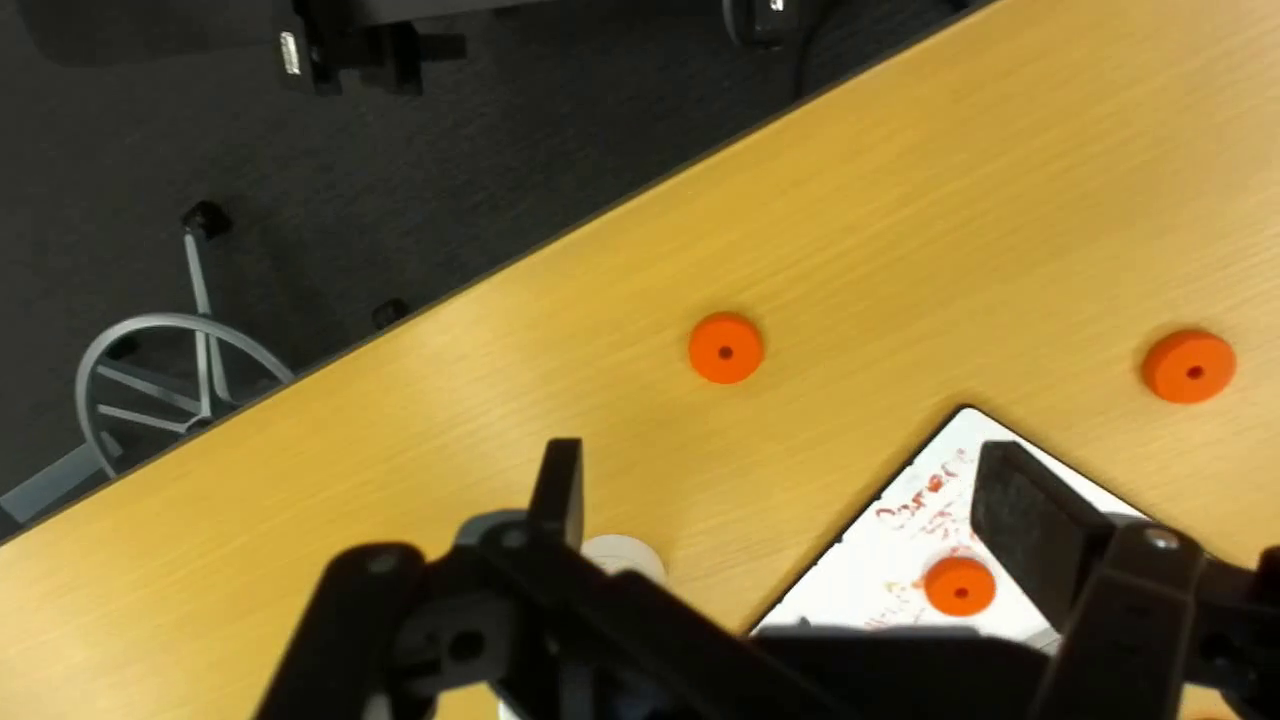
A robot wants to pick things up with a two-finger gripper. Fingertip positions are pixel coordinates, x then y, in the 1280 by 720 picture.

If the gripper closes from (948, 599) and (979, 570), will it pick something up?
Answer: No

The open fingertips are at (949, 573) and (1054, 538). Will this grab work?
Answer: No

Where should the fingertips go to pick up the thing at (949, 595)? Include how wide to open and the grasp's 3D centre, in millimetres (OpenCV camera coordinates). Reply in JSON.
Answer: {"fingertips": [[906, 595], [1009, 566]], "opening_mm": 59, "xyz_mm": [182, 125, 426]}

